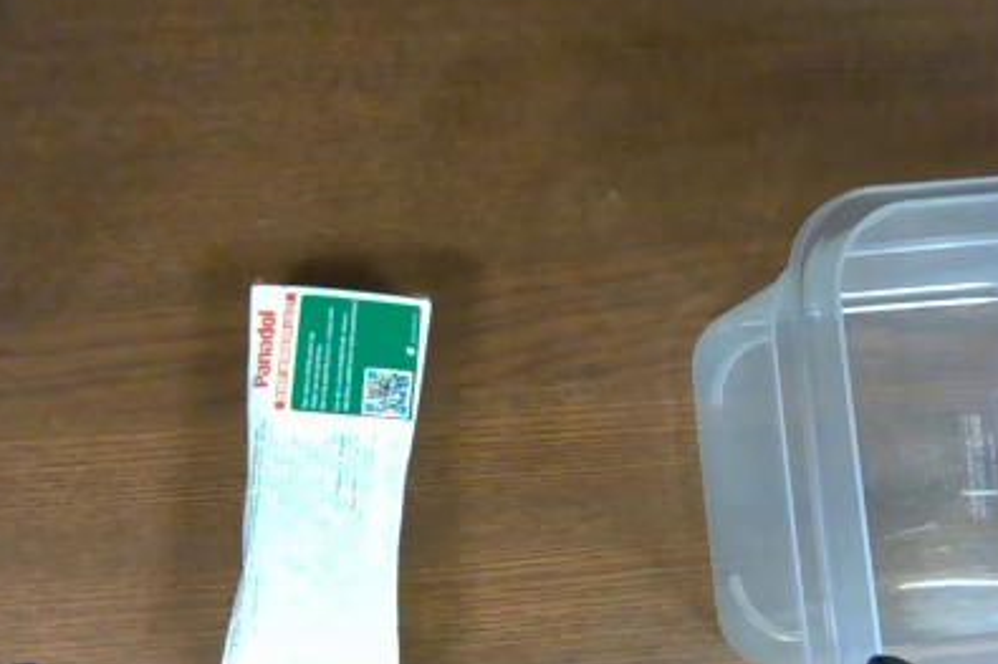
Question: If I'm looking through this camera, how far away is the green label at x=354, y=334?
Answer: 9.1 inches.

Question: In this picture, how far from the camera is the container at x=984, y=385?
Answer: 10.8 inches.

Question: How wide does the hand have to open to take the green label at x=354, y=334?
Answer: 1.3 inches.

